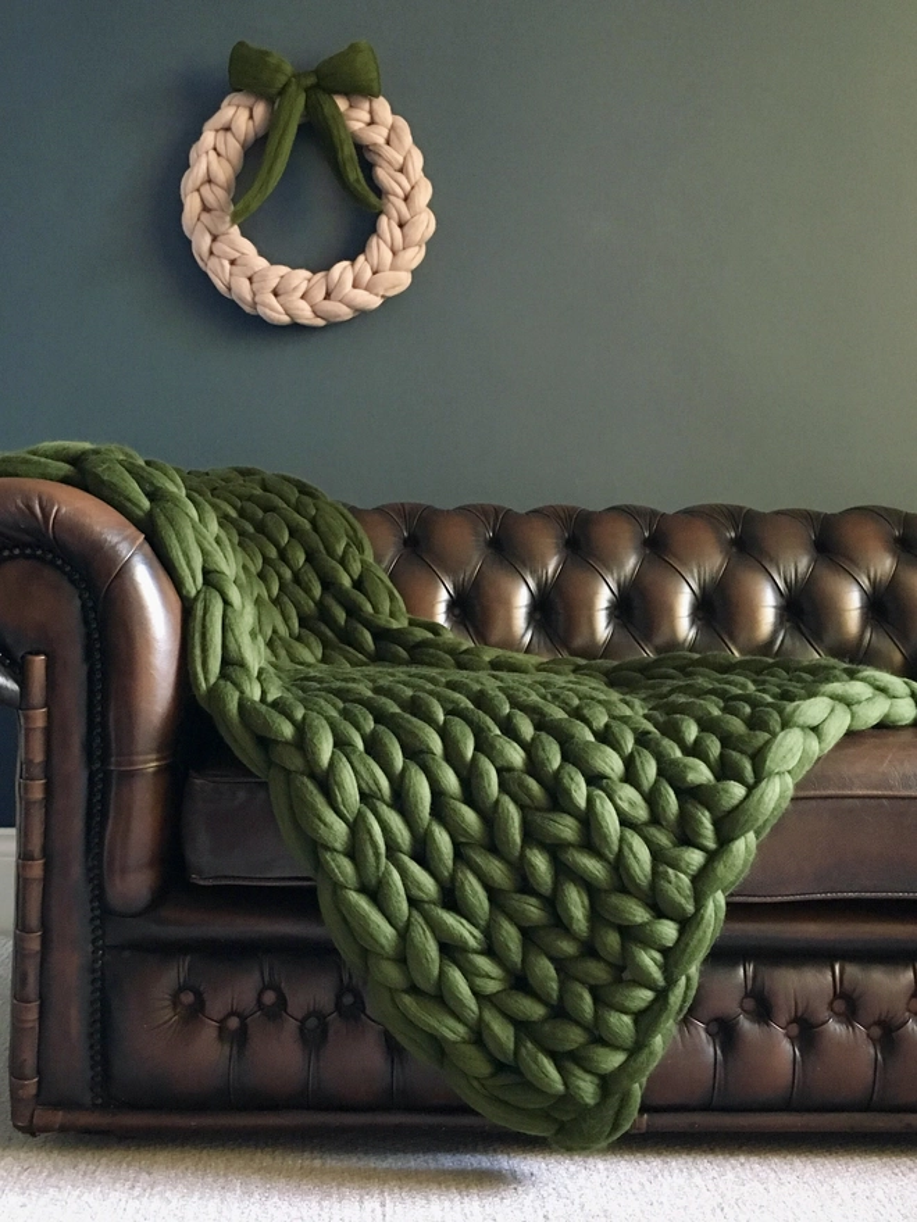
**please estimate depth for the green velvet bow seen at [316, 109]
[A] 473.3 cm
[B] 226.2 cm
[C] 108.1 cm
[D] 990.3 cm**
[B]

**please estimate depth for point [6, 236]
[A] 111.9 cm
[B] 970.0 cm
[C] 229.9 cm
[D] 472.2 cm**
[C]

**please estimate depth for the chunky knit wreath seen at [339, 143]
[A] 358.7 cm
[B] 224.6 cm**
[B]

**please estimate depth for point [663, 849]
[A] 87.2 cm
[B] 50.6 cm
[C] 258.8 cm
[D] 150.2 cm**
[D]

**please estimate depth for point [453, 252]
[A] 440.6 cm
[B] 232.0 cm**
[B]

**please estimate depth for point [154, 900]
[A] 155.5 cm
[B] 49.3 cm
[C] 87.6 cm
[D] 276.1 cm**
[A]

